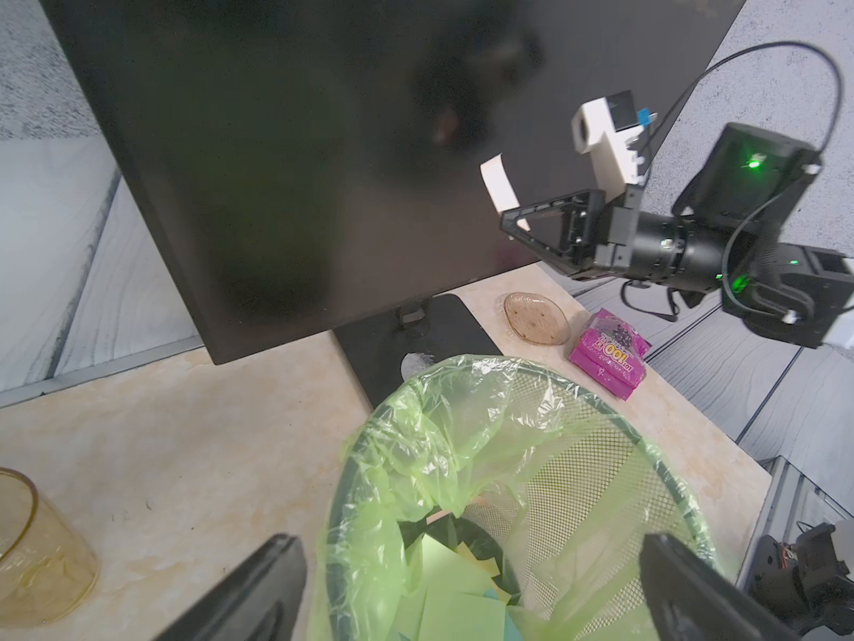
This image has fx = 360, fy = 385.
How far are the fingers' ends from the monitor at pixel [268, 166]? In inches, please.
about 9.5 in
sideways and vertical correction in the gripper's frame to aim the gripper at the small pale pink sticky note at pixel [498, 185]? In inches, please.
1.7 in to the right, 1.9 in up
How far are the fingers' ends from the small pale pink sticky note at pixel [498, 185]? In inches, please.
about 12.3 in
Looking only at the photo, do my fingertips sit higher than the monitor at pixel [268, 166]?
no
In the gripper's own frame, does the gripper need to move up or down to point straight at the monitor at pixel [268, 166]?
up
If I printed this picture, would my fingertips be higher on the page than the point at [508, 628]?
yes
